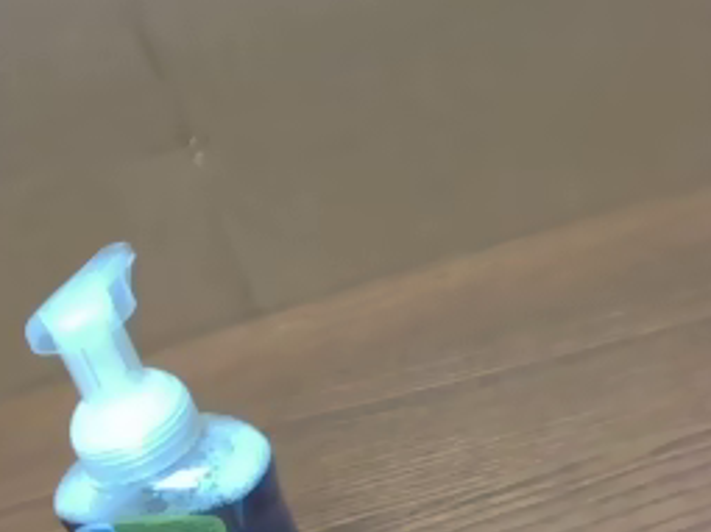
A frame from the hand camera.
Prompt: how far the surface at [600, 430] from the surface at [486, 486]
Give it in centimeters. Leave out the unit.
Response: 5.9

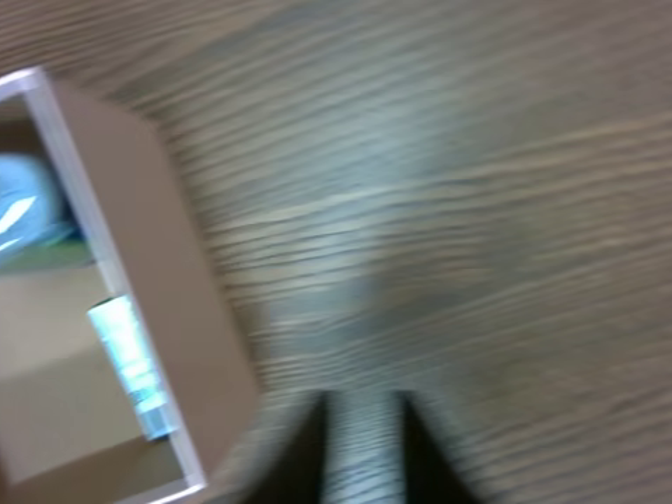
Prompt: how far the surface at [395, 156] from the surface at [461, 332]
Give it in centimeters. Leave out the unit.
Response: 11.6

